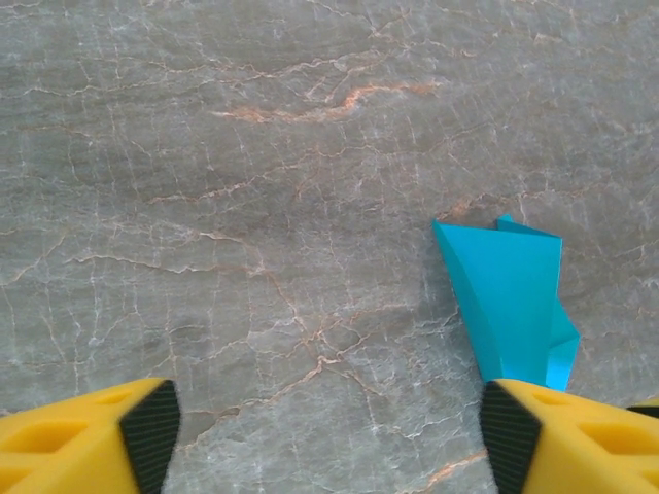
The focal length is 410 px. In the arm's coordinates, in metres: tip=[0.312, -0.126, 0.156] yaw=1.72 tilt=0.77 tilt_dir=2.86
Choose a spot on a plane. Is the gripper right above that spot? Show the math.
Plane: pixel (510, 298)
Where the gripper would land: (235, 367)
Error right in the image ≈ 0.168 m
Error up in the image ≈ 0.040 m
Image right, in the arm's axes = (cos(yaw), sin(yaw)) = (cos(1.72), sin(1.72)) = (-0.149, 0.989)
Image up, in the arm's axes = (-sin(yaw), cos(yaw)) = (-0.989, -0.149)
Move = error right × image right + error up × image up = 0.168 × (-0.149, 0.989) + 0.040 × (-0.989, -0.149) = (-0.065, 0.160) m
New position = tip + move = (0.312, -0.126) + (-0.065, 0.160) = (0.247, 0.034) m
Length of the move = √((-0.065)² + 0.160²) = 0.173 m
Lined up (within 0.02 m)? 0.173 ≥ 0.02, so no
